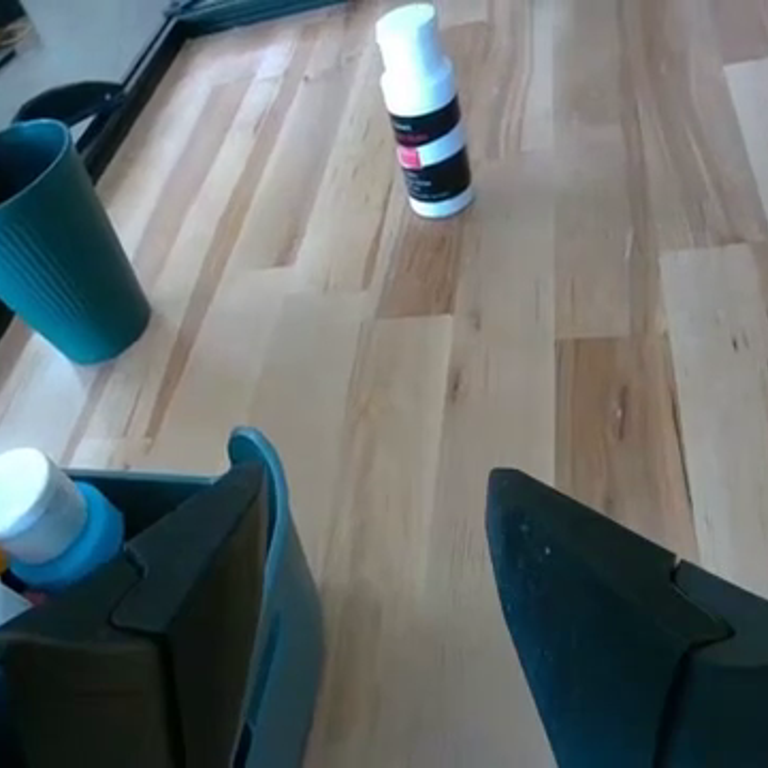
Answer false or true: the small paint bottle at pixel (45, 515) is to the right of the white bottle at pixel (414, 82).
=> false
Would turning the camera right swing it away from or toward the small paint bottle at pixel (45, 515)?
=> away from
Swinging the camera to the left, is the teal cup lost from view earlier or later than the middle of the current shot?
=> later
Viewing this photo on a small screen that starts at the top and scrolls down, which of the small paint bottle at pixel (45, 515) or the white bottle at pixel (414, 82) comes into view first?
=> the white bottle
If the teal cup and the white bottle at pixel (414, 82) exchange spots in this image, where does the teal cup sit relative to the white bottle at pixel (414, 82), left or right?
=> right
Cropping in from just one edge, from which edge, top or bottom, would the teal cup survive longer than the small paint bottle at pixel (45, 515)?
=> bottom
